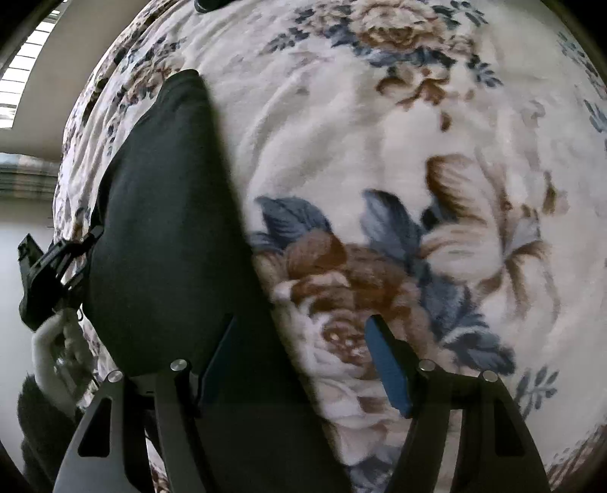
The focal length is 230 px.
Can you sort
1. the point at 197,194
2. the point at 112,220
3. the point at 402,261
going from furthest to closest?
the point at 112,220, the point at 197,194, the point at 402,261

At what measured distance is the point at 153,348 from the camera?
0.158 meters

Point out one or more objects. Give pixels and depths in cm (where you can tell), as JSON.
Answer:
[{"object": "black garment", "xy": [167, 212], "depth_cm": 16.9}, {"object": "floral blanket", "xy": [398, 125], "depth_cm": 12.5}, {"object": "window", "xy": [23, 76]}]

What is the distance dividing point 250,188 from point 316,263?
0.072m

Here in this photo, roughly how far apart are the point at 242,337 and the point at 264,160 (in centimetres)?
12.4

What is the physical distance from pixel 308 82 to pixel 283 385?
0.225 meters

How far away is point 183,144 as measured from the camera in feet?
0.567

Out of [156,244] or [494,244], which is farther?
[156,244]

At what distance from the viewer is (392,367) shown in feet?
0.262

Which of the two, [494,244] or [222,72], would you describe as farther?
[222,72]

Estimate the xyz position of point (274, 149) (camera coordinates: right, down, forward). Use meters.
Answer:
(-0.019, -0.078, 0.153)

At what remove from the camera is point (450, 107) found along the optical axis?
10.9cm

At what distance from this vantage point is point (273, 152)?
0.153m

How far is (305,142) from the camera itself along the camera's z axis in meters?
0.146

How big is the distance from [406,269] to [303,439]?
13.5 cm

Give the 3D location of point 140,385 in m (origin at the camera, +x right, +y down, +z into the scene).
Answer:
(-0.063, 0.050, 0.064)

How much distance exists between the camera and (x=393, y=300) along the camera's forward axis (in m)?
0.126

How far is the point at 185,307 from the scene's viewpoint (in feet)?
0.510
